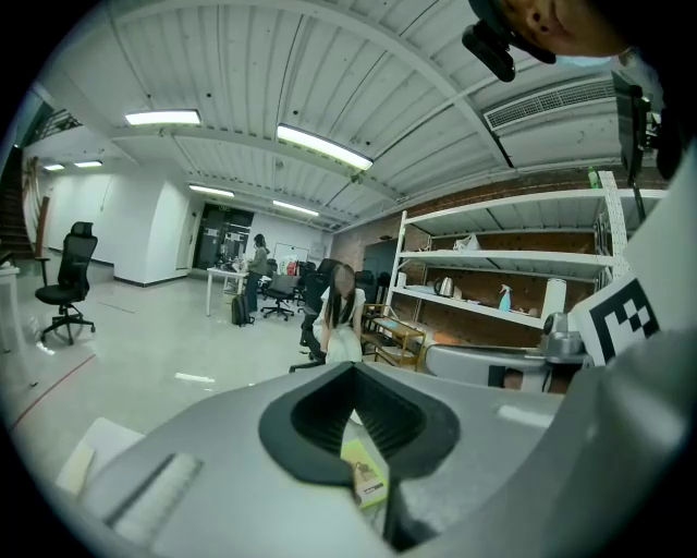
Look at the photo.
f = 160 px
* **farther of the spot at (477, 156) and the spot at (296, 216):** the spot at (296, 216)
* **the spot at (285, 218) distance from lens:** 15 feet
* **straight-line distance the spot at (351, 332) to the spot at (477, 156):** 8 feet
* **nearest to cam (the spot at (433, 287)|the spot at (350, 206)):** the spot at (433, 287)
